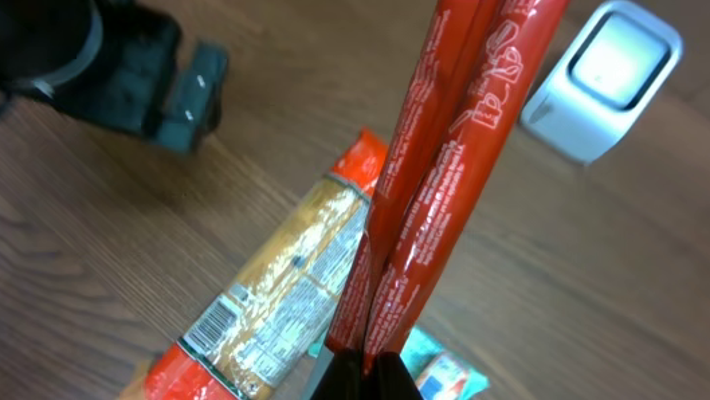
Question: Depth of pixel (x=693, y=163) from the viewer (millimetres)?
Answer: 446 millimetres

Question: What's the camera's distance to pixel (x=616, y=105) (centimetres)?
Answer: 38.7 centimetres

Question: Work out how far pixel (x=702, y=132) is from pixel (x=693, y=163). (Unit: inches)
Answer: 1.7 inches

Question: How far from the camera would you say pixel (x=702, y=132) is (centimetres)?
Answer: 46.0 centimetres

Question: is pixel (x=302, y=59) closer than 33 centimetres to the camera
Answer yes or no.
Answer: No

